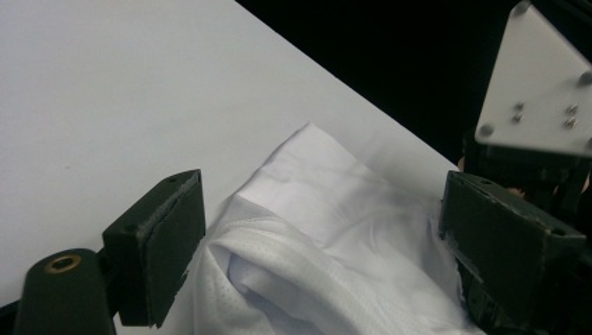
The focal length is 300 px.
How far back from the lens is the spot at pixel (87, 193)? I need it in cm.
15.0 centimeters
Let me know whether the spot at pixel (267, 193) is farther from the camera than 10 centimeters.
Yes
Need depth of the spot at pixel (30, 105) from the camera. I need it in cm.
16.8 centimeters
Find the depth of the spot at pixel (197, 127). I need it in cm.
22.6 centimeters
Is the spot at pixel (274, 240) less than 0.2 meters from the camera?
Yes
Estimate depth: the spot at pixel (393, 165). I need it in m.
0.343 meters
